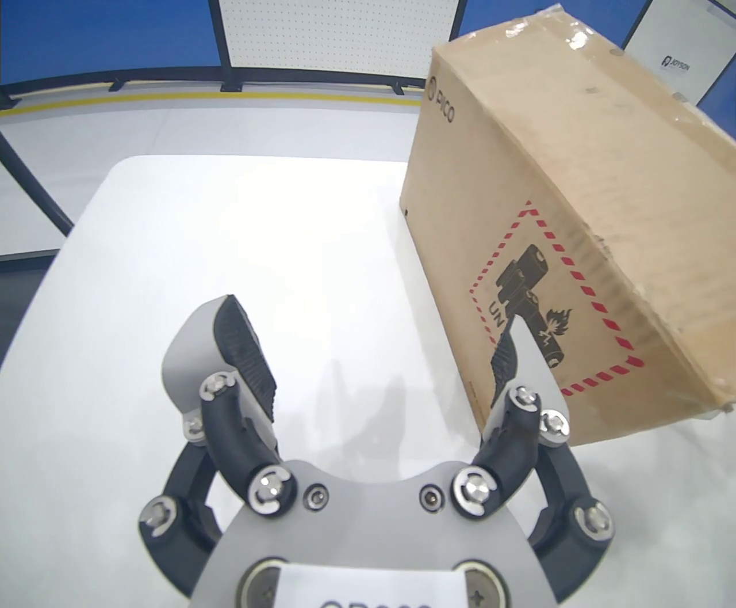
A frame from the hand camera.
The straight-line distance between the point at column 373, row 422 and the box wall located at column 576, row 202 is 191 millimeters.
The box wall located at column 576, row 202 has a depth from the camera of 122 millimeters.
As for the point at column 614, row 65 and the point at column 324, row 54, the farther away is the point at column 324, row 54.
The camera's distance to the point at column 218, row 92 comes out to 1663 millimeters.
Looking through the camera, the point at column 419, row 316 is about 272 millimeters away.
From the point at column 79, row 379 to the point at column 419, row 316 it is 288 millimeters.
